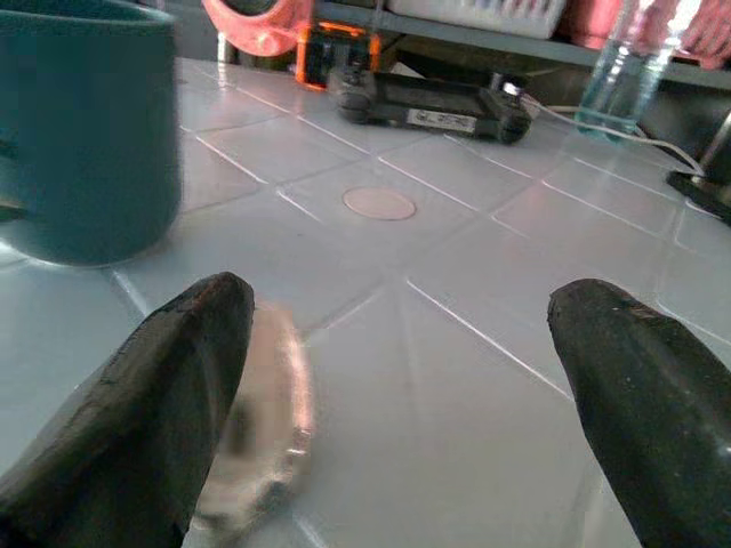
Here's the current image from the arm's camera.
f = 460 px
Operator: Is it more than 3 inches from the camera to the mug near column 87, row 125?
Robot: yep
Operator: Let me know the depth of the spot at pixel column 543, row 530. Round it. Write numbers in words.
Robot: five inches
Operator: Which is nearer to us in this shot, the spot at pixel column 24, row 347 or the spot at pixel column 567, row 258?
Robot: the spot at pixel column 24, row 347
